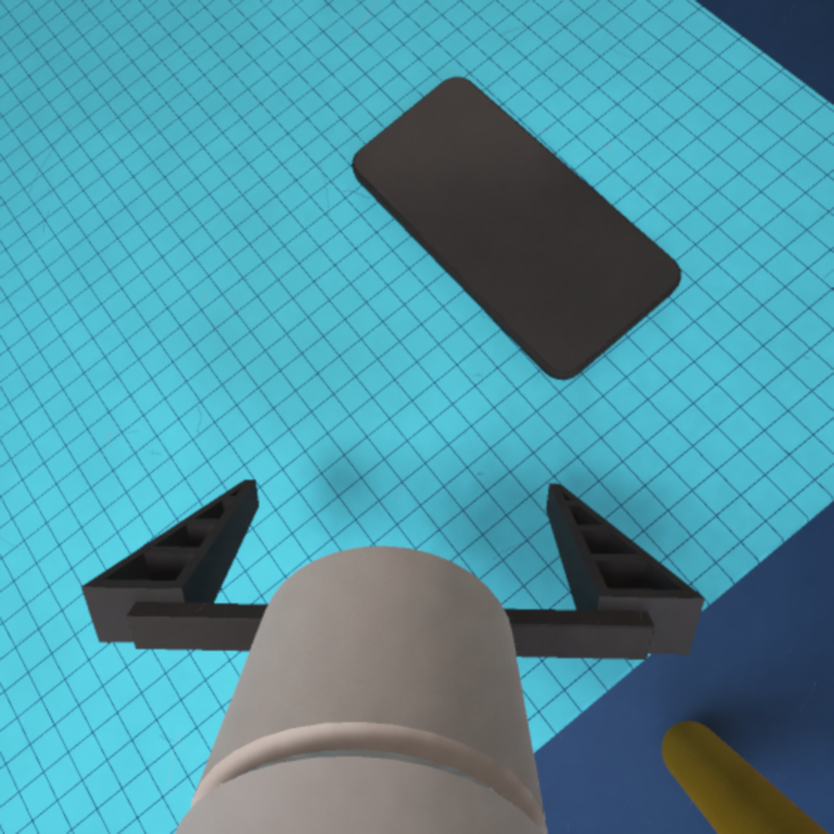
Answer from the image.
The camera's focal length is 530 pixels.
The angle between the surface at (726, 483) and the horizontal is 0°.
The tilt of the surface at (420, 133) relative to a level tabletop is 0°.
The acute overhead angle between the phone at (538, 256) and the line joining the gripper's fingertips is 49°.
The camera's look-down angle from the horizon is 76°.
